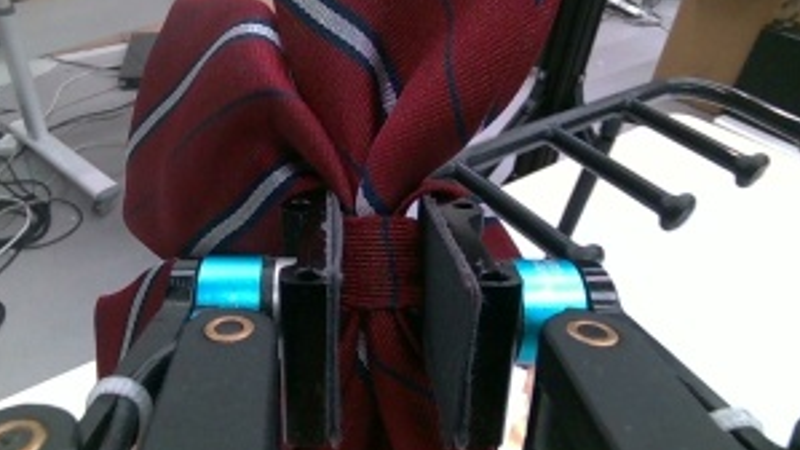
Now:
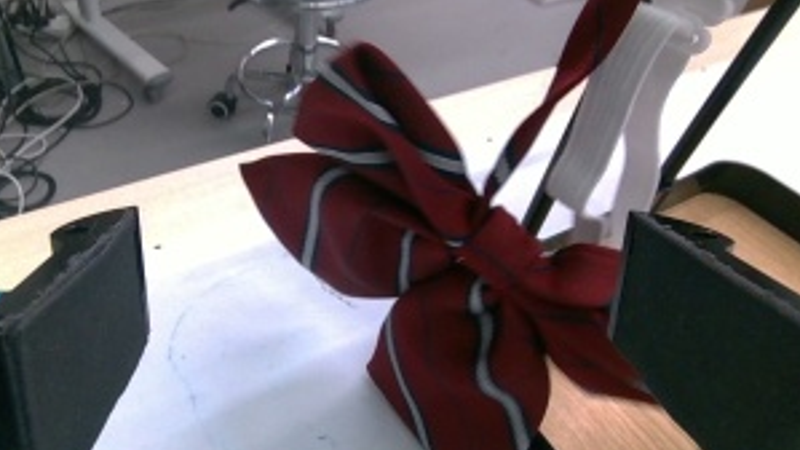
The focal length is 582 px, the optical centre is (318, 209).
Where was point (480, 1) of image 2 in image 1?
hidden
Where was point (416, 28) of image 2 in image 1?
hidden
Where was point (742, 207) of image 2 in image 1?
hidden
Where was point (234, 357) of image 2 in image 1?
out of view
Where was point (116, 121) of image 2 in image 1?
[65, 238]
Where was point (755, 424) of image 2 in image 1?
on the gripper
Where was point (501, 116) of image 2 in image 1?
hidden
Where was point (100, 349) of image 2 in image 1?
on the gripper
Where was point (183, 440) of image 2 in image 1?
out of view
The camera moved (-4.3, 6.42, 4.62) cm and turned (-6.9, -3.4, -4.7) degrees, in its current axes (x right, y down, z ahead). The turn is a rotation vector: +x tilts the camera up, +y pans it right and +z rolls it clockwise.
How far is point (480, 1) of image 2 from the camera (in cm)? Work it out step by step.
Match in image 1: hidden, so can't triangulate
Depth by eye ≈ 207.5 cm
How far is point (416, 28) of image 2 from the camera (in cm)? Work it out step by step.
Match in image 1: hidden, so can't triangulate
Depth by eye ≈ 190.3 cm
